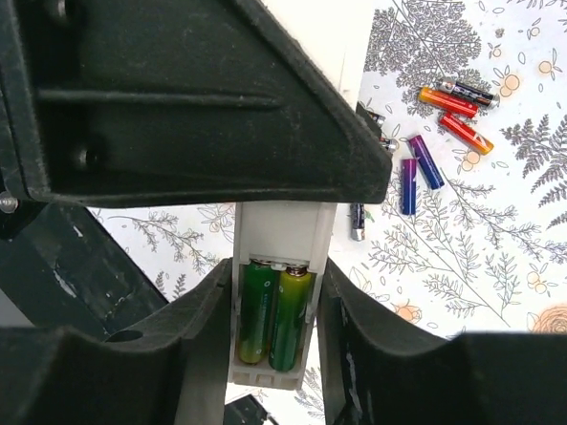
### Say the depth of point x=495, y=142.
It's about 28.3 cm away.

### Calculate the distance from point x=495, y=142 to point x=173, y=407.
Just about 29.8 cm.

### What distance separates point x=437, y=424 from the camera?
Approximately 4.3 cm.

